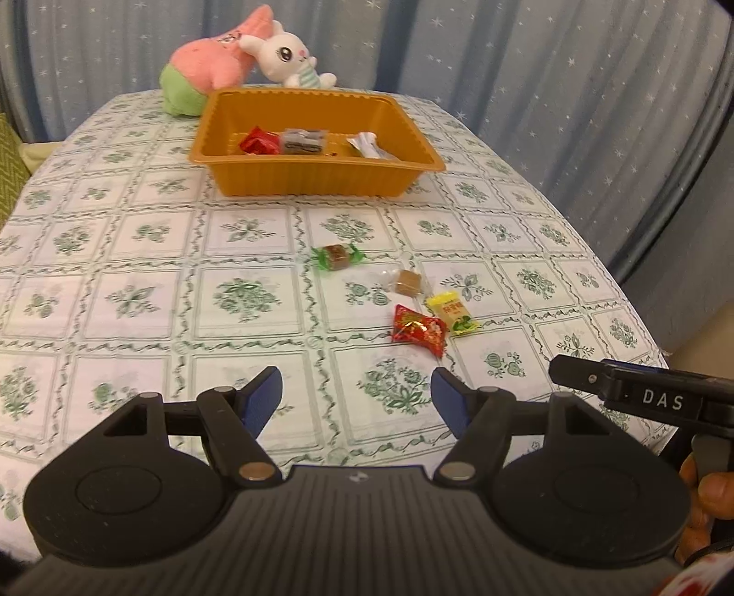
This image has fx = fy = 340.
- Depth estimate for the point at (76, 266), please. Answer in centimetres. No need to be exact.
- 24 cm
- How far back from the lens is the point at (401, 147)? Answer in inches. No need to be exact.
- 17 in
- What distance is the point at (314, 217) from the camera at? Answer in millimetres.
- 350 mm
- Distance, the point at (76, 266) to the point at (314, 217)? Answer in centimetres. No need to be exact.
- 25 cm
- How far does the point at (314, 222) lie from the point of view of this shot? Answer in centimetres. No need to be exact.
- 35 cm
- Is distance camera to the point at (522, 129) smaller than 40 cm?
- nope
